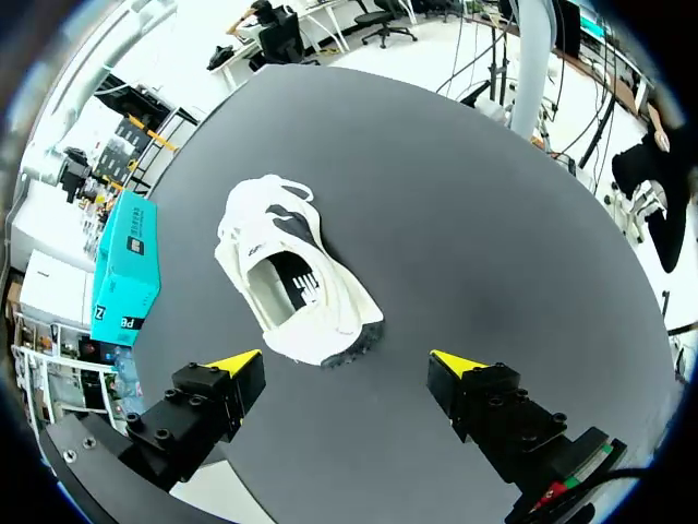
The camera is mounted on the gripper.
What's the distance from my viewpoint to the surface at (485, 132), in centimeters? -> About 24.6 cm.
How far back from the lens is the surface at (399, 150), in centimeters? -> About 28.5 cm.
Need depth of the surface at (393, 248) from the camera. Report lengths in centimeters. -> About 25.2 cm.
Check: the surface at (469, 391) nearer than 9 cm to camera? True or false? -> True.
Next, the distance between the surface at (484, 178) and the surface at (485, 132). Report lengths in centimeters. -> About 9.1 cm.
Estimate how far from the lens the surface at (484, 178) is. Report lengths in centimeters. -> About 23.3 cm.
